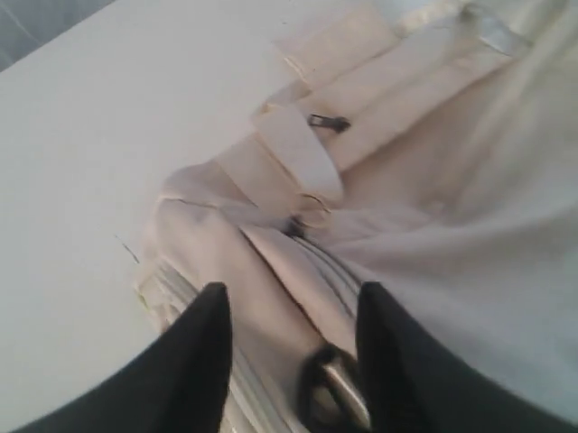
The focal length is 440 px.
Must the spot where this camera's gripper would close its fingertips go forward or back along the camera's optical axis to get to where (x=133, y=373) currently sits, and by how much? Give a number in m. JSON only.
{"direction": "back", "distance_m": 0.044}

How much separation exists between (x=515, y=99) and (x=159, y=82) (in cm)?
33.8

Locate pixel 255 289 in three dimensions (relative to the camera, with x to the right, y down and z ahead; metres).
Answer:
(-0.016, 0.045, 0.217)

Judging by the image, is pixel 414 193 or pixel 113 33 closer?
pixel 414 193

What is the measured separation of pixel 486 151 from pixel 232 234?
8.28 inches

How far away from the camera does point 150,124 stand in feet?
1.491

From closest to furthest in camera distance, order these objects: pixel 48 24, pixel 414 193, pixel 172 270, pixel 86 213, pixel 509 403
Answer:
1. pixel 509 403
2. pixel 172 270
3. pixel 414 193
4. pixel 86 213
5. pixel 48 24

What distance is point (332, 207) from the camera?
12.31 inches

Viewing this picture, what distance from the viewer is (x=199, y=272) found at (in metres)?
0.224

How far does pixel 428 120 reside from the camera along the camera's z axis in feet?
1.152

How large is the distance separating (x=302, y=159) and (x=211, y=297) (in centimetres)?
24.1

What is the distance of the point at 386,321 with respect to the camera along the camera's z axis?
0.307ft

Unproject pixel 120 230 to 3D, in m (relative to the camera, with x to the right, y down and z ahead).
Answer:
(-0.156, 0.032, 0.417)

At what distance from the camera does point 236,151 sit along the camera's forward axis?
1.297ft

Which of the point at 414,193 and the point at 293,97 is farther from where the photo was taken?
the point at 293,97

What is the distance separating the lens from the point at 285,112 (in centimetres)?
37.6

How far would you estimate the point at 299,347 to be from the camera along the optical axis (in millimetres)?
217

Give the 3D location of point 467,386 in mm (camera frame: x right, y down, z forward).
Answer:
(29, 30, 71)

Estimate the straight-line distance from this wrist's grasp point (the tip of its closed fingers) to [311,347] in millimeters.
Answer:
106

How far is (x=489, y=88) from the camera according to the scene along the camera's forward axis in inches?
13.63

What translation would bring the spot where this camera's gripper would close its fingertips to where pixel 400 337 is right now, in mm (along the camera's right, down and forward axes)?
(20, -4, -32)

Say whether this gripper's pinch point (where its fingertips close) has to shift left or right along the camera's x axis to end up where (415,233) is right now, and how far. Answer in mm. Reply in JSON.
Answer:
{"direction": "right", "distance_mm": 88}

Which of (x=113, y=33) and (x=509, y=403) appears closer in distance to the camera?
(x=509, y=403)

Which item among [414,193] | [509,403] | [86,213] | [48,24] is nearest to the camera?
[509,403]

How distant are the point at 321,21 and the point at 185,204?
12.15 inches

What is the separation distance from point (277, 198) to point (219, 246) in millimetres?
147

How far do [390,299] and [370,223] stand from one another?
20.2 cm
